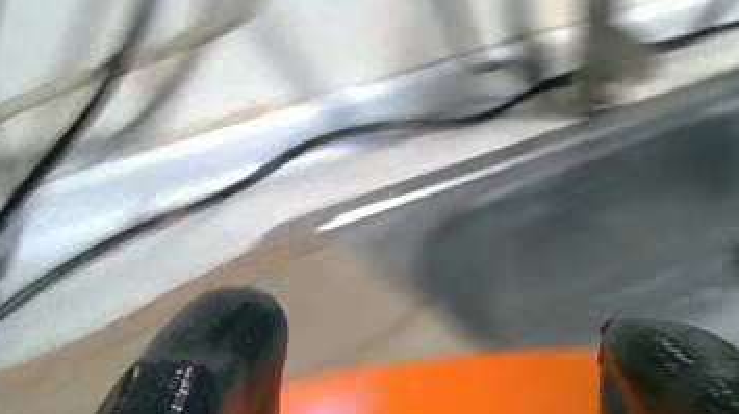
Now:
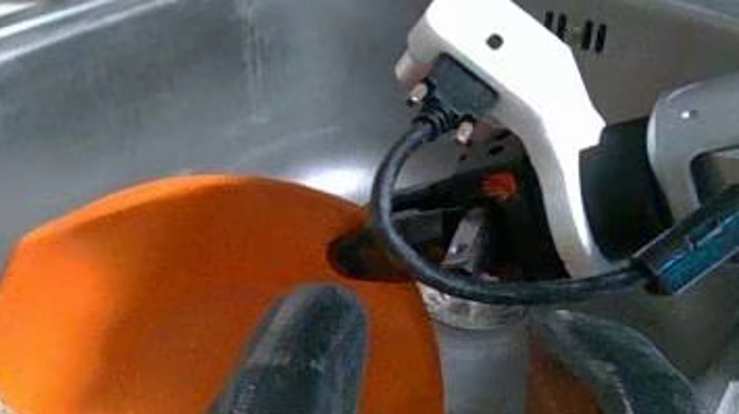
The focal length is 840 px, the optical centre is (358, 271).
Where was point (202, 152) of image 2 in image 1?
[687, 256]
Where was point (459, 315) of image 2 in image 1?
out of view
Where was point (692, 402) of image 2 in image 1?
on the gripper
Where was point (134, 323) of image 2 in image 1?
out of view
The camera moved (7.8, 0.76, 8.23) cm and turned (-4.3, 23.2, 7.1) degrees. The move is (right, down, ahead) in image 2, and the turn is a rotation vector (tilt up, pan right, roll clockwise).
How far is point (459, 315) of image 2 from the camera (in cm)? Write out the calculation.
In image 1: out of view, so can't triangulate
Depth ≈ 54.5 cm
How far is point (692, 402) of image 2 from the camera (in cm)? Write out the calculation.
In image 1: it moves with the camera, so can't triangulate
Depth ≈ 7.6 cm
